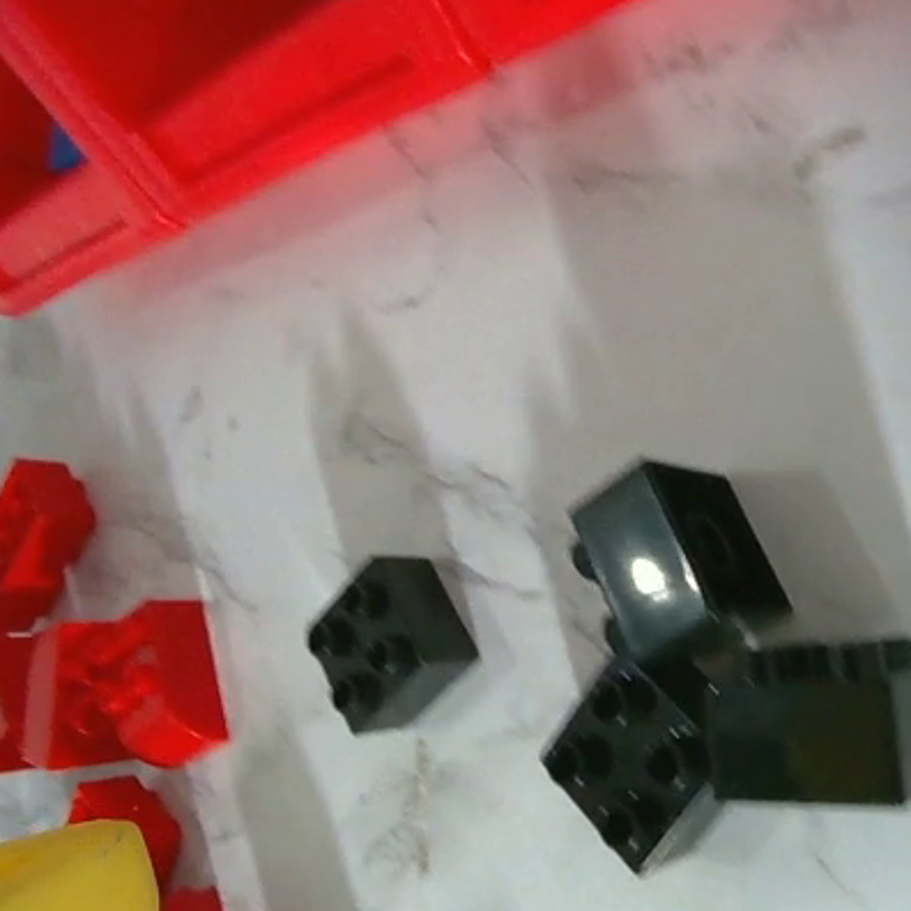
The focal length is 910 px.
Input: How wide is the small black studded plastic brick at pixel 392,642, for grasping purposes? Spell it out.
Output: thirty-eight millimetres
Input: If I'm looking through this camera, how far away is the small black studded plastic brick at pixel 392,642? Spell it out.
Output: two hundred eight millimetres
